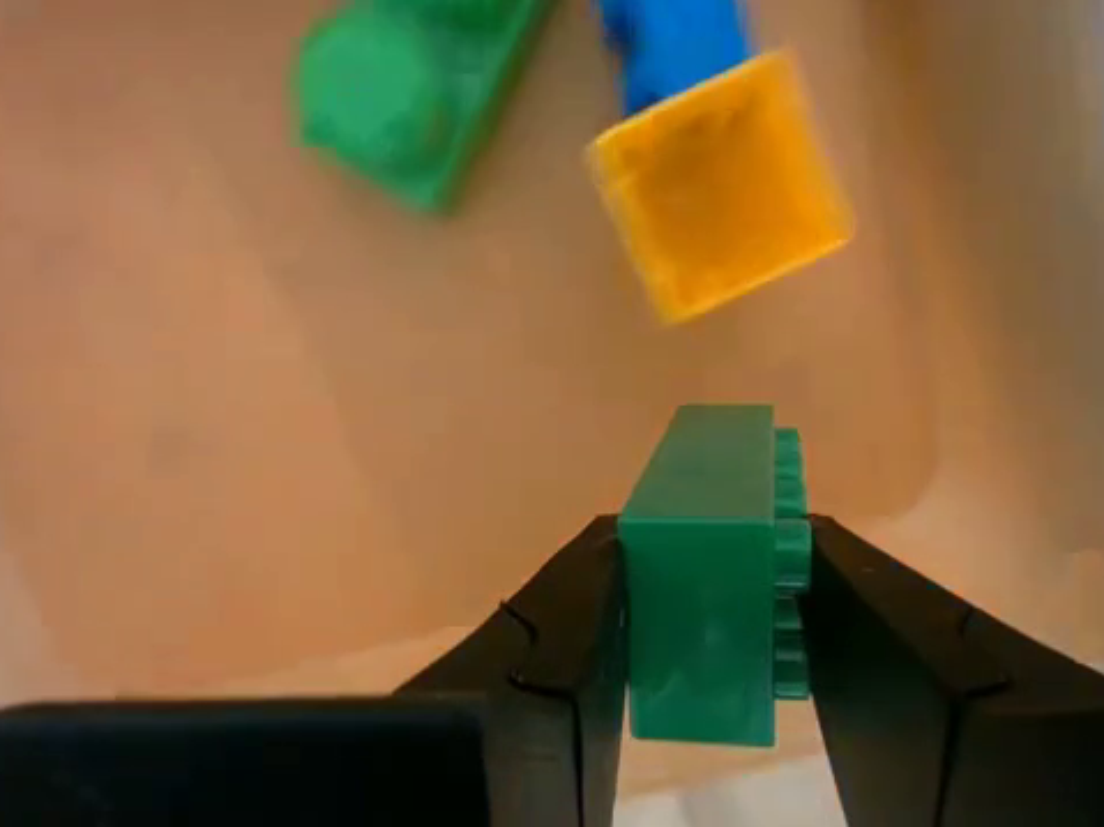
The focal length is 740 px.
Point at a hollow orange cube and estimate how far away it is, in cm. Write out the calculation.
Position in the image: (727, 206)
Edge pixels: (621, 236), (817, 143)
Span in pixels = √((817 − 621)² + (236 − 143)²) = 217 px
Physical span ≈ 3.4 cm
Depth = focal length × physical span ÷ span in pixels = 740 × 3.4 ÷ 217 = 11.6 cm
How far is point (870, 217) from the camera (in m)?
0.170
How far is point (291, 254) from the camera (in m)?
0.171
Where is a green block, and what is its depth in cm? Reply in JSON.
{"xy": [715, 549], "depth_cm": 8.7}
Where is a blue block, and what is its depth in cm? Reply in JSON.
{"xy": [681, 42], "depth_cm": 13.1}
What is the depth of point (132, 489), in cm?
18.1
